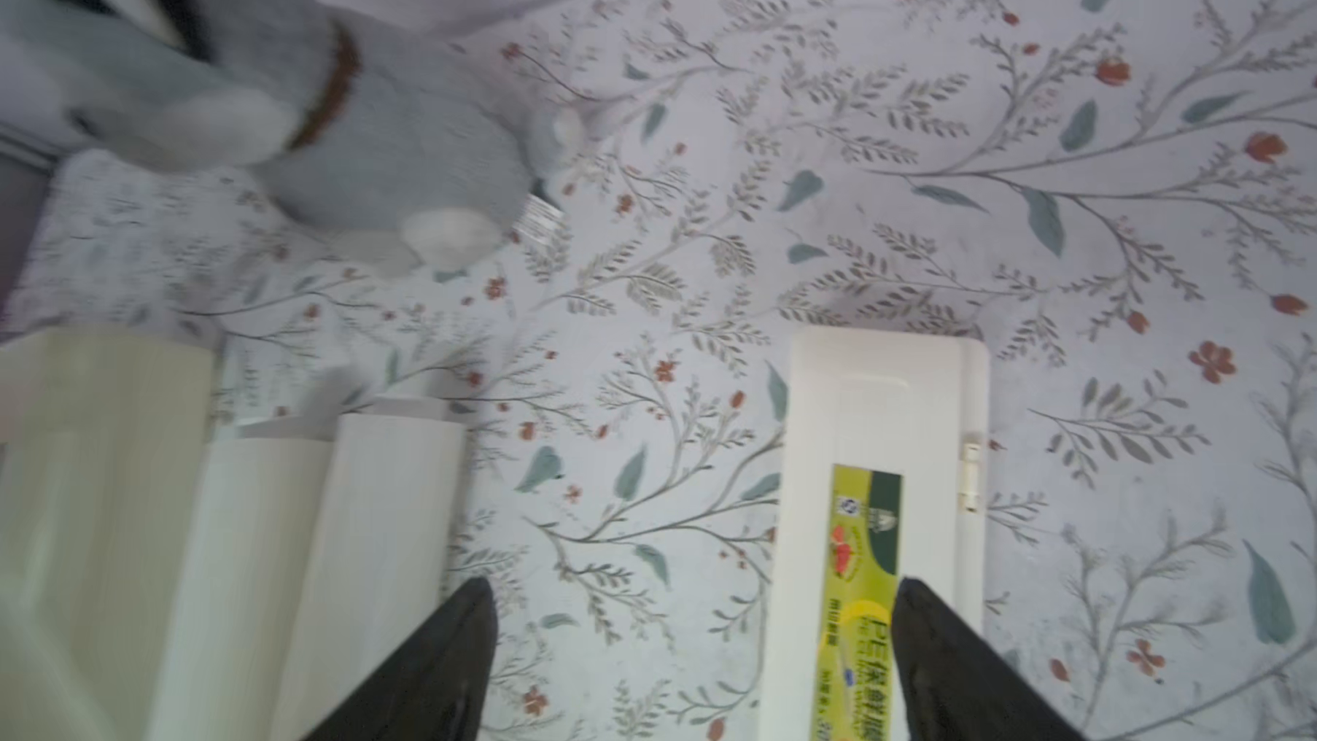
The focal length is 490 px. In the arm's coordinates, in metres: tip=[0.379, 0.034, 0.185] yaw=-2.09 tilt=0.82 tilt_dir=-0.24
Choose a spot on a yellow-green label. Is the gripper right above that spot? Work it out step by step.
Yellow-green label: pixel (857, 684)
Spot straight below the gripper: (783, 551)
Gap right in the picture: about 0.028 m
Gap up in the picture: about -0.047 m
Picture right, in the arm's axes = (cos(yaw), sin(yaw)) = (cos(-2.09), sin(-2.09)) = (-0.496, -0.868)
Picture up, in the arm's axes = (-sin(yaw), cos(yaw)) = (0.868, -0.496)
Move = gap right * picture right + gap up * picture up = 0.028 * (-0.496, -0.868) + (-0.047) * (0.868, -0.496) = (-0.055, -0.001) m
Goal = tip + move = (0.379, 0.034) + (-0.055, -0.001) = (0.324, 0.033) m
Distance to move = sqrt((-0.055)^2 + (-0.001)^2) = 0.055 m
Lined up (within 0.02 m)? 0.055 >= 0.02, so no
